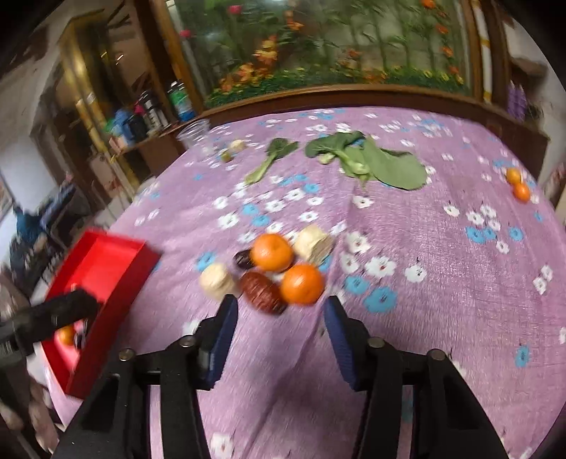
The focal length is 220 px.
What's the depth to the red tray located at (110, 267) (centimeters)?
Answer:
Around 26.8 cm.
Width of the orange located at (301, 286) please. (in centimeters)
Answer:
Around 3.3 cm.
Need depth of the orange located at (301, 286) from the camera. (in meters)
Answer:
Around 0.158 m.
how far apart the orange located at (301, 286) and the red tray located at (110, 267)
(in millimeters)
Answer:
Around 306 mm.
